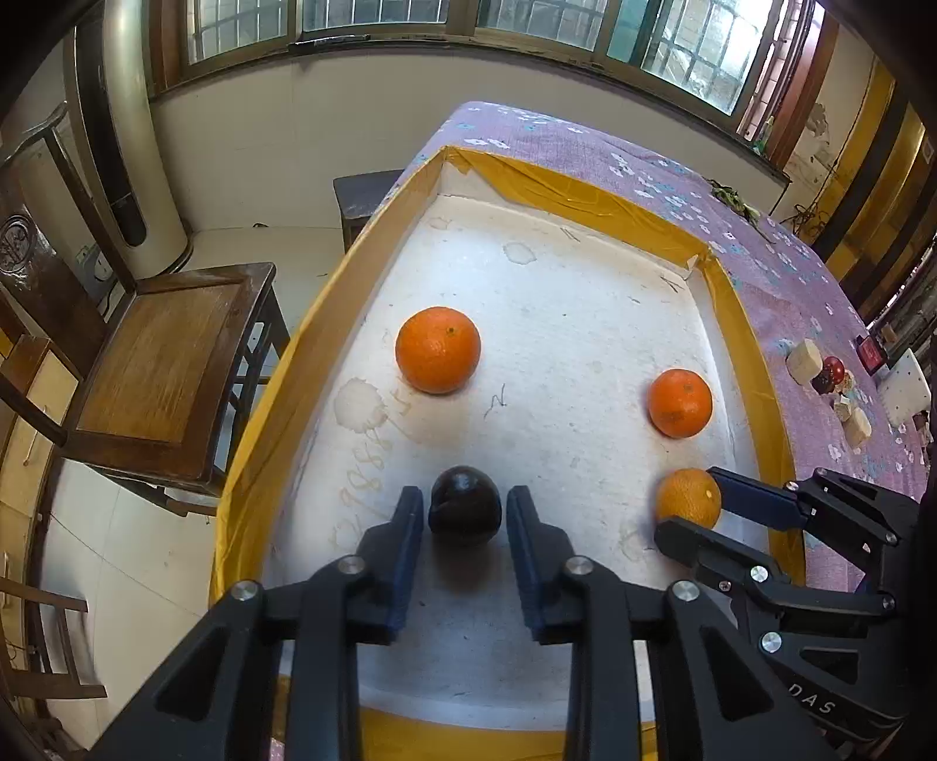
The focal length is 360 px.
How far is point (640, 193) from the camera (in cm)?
34.6
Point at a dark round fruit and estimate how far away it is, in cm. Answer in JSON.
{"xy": [463, 503], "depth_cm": 11.0}
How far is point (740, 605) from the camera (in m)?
0.077
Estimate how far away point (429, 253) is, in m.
0.201
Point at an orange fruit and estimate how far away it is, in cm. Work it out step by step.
Position in the image: (437, 352)
Edges: (438, 306), (438, 393)
Apparent size = 393 - 306 = 87 px
Actual size ≈ 3.5 cm
Distance from the camera = focal length * actual size / apparent size = 360 * 3.5 / 87 = 14.5 cm
